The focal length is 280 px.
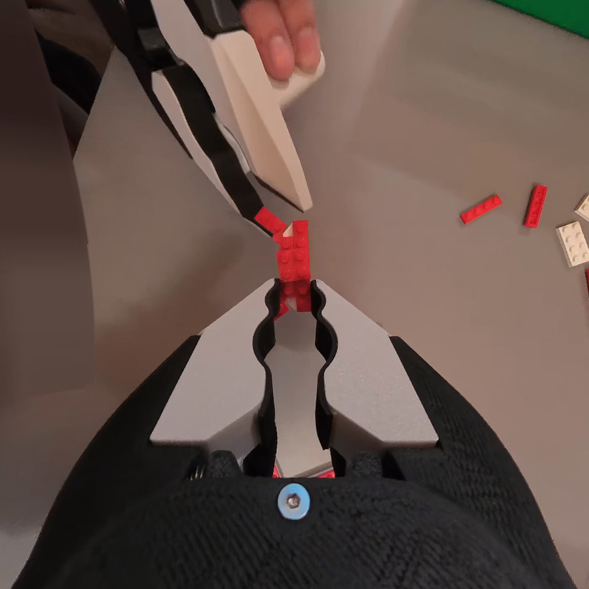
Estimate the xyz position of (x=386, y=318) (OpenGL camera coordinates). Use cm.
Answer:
(7.4, -2.1, -22.4)

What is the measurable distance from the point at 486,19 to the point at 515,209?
0.15 meters

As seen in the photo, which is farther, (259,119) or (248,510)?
(259,119)

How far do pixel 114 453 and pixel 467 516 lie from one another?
0.07 m

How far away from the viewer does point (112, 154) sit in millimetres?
236

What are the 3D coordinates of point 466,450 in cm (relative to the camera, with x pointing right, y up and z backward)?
(3.8, -3.5, -6.0)

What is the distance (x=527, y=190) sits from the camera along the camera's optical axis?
22.6 cm

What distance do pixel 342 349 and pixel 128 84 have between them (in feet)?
0.93

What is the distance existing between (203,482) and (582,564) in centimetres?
34.2

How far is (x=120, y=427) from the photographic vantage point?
66 millimetres

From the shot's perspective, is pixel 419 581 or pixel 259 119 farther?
pixel 259 119

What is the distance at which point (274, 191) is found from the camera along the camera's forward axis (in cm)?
12.6

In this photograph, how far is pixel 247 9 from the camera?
0.363ft

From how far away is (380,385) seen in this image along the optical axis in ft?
0.25

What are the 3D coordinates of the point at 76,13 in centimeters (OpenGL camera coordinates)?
(-16.9, 21.7, -23.2)

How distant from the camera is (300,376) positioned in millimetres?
223

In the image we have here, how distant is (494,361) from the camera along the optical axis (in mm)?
220

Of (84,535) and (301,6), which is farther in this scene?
(301,6)

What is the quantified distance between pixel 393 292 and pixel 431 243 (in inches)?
1.94

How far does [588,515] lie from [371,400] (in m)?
0.29

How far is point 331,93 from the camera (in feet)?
0.77
